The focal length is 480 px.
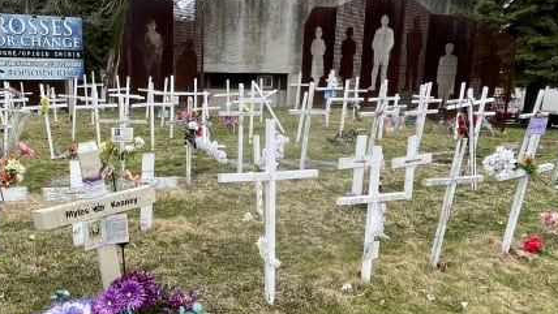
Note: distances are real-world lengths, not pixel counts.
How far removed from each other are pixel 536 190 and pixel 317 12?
1036 cm

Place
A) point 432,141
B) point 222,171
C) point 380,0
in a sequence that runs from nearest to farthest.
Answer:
point 222,171
point 432,141
point 380,0

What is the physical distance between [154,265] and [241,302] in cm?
101

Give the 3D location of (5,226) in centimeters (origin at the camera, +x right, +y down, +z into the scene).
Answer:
(-296, 74, 481)

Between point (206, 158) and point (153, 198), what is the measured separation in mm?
5915

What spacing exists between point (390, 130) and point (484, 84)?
4.48 meters

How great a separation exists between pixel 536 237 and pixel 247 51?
17213 mm

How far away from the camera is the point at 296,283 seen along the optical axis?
3.95 m

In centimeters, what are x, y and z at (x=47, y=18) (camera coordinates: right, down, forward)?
(-636, -380, 1274)

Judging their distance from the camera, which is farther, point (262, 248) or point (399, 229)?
point (399, 229)

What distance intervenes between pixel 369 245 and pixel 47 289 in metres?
2.59

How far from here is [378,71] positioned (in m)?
16.6

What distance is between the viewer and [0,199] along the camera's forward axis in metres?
3.71

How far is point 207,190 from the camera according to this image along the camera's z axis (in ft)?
21.6

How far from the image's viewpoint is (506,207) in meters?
6.73

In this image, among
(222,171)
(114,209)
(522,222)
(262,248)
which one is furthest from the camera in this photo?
(222,171)

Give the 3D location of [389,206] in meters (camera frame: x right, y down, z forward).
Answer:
(1.38, 0.66, 6.48)

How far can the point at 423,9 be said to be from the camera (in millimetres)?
16175

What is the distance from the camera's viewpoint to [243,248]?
465 centimetres

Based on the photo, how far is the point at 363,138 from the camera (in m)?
4.87

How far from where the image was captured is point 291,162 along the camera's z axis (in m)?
9.39

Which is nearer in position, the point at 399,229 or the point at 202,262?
the point at 202,262
